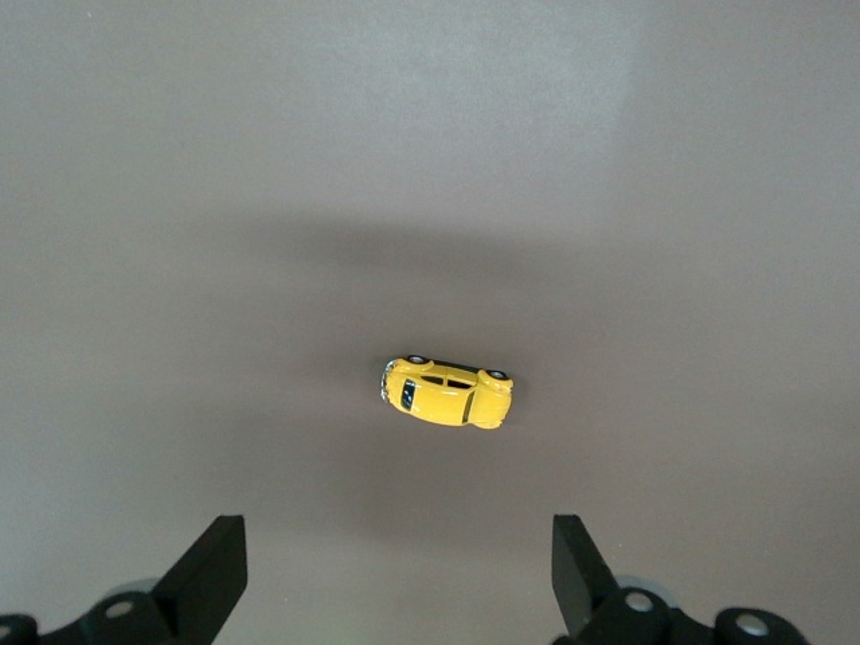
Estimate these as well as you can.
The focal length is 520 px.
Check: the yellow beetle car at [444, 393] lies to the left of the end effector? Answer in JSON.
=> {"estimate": false}
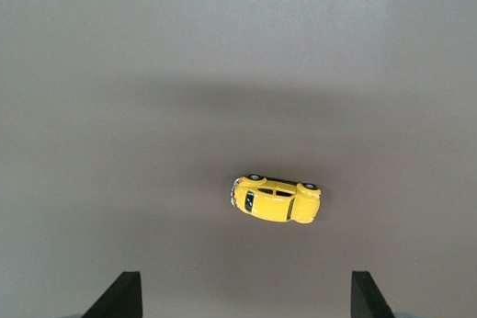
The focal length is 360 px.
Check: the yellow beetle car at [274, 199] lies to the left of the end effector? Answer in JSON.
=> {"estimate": false}
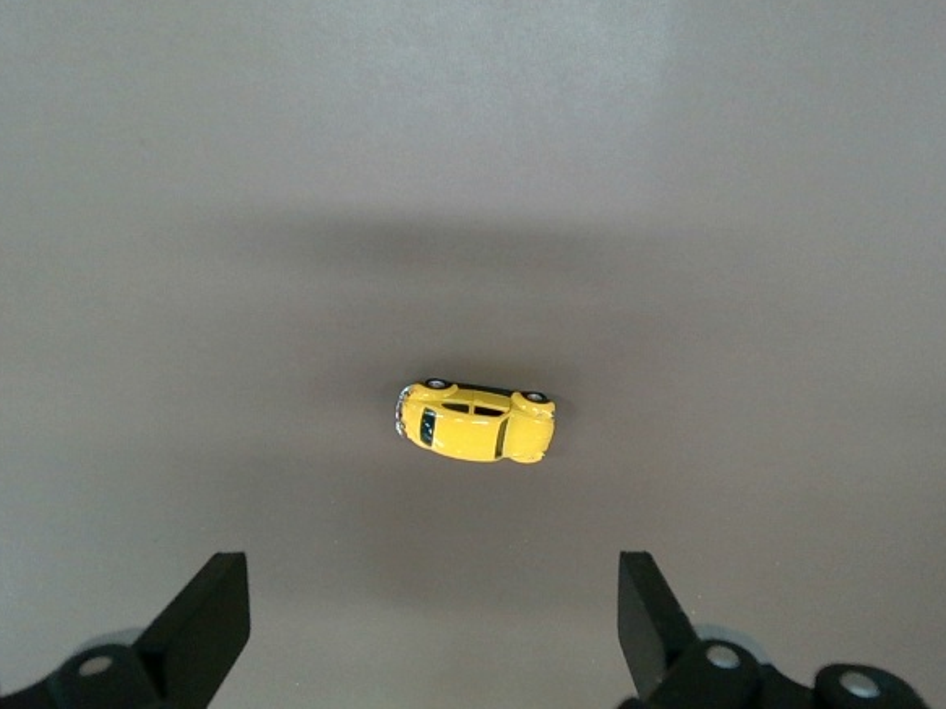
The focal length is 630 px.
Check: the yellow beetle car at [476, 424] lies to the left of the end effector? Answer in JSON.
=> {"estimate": false}
